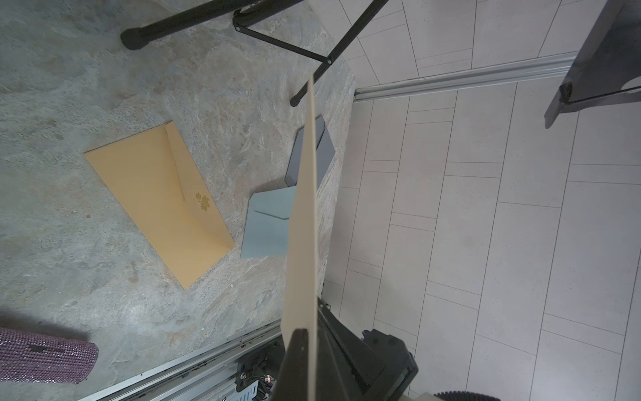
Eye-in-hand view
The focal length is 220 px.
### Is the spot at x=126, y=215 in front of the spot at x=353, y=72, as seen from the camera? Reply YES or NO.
YES

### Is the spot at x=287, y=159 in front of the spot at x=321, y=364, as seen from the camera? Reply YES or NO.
NO

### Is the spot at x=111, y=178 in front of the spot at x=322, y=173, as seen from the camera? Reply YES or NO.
YES

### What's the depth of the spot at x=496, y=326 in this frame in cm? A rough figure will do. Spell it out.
fifty-eight centimetres

